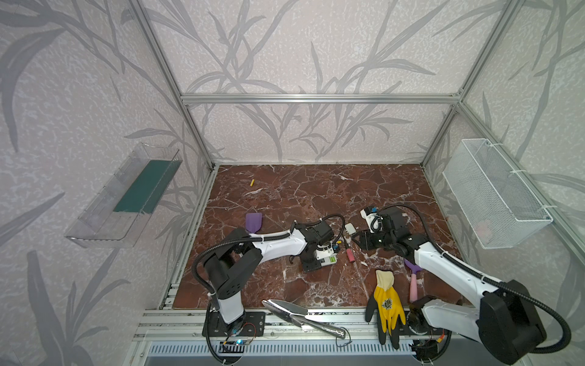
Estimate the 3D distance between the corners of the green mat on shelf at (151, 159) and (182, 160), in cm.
11.8
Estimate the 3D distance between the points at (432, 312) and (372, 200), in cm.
55.2
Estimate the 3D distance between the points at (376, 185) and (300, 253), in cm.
66.8
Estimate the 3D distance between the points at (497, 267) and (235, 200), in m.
1.107
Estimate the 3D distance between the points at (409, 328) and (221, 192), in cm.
96.5
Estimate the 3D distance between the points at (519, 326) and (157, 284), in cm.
107.3
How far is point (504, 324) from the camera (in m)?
0.406
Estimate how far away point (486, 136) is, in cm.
82.0
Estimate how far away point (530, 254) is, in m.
0.693
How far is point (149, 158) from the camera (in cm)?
81.0
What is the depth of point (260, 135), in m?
1.149
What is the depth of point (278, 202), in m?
1.090
